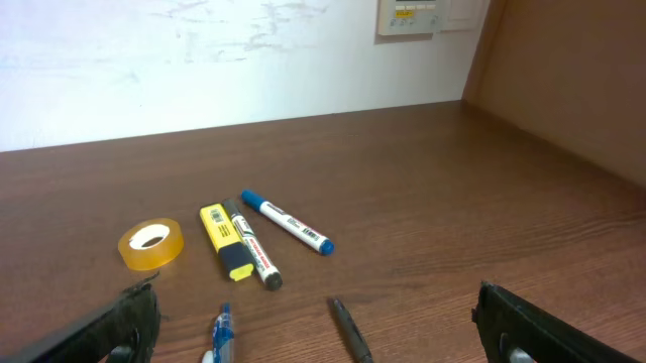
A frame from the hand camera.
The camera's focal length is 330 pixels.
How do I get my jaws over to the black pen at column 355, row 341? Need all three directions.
right by 26mm / down by 140mm / forward by 100mm
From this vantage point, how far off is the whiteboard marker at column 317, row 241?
324mm
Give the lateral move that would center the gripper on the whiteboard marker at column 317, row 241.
left by 4mm
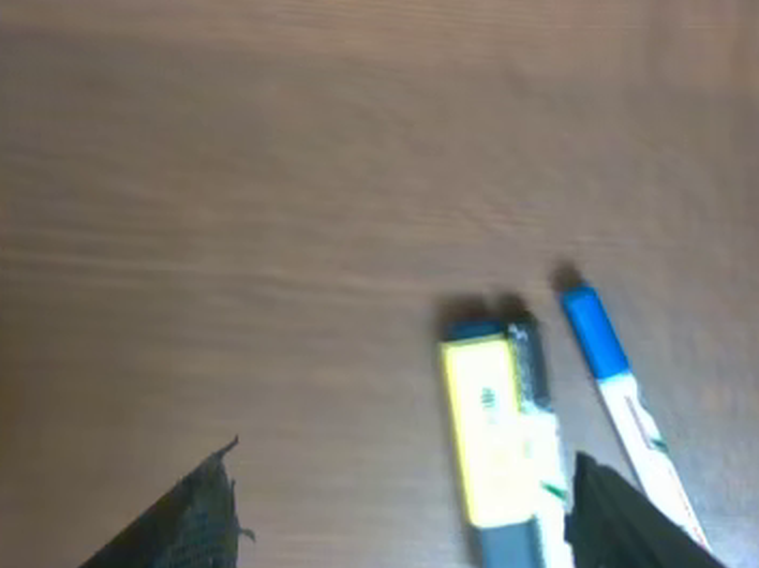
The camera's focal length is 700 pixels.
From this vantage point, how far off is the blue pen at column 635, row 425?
289mm
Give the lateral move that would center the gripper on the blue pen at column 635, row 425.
right by 94mm
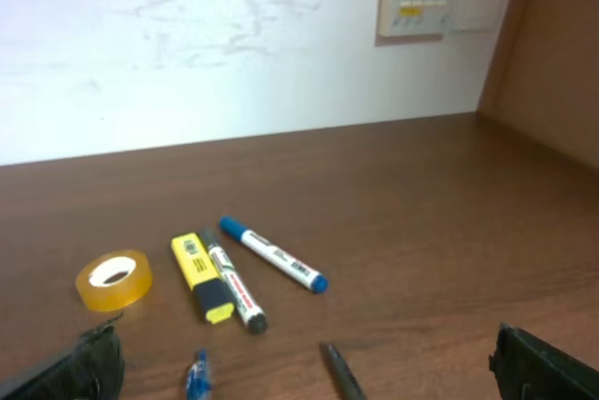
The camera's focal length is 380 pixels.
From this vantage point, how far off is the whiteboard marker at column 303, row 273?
328mm
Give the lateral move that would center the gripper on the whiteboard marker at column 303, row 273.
left by 8mm
